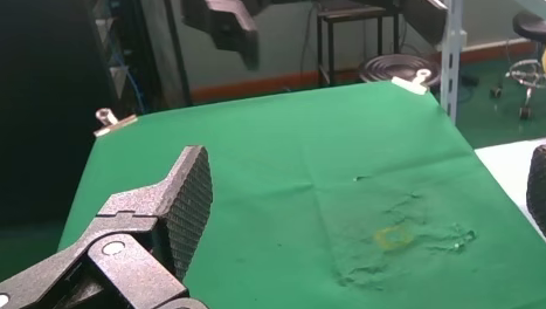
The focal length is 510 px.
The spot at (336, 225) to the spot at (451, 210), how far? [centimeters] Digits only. 15.3
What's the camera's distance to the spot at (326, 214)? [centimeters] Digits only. 67.7
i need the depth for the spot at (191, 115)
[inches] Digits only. 37.3
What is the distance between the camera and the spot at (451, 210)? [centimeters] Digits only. 64.7
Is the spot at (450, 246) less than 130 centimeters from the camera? yep
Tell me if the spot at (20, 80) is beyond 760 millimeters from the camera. yep
